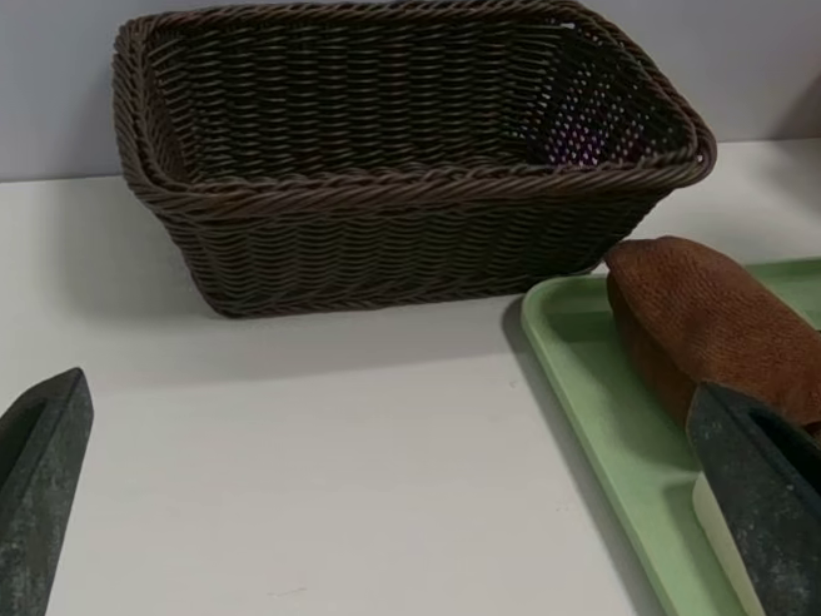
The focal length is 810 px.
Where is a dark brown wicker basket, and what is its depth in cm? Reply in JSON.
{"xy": [403, 144], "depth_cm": 54.7}
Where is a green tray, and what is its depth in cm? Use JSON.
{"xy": [615, 458], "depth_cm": 38.6}
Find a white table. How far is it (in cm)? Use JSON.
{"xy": [277, 496], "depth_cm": 37.0}
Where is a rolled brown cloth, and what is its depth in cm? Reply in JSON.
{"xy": [716, 332], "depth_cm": 36.3}
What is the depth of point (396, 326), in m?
0.45
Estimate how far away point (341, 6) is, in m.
0.49
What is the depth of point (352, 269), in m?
0.43
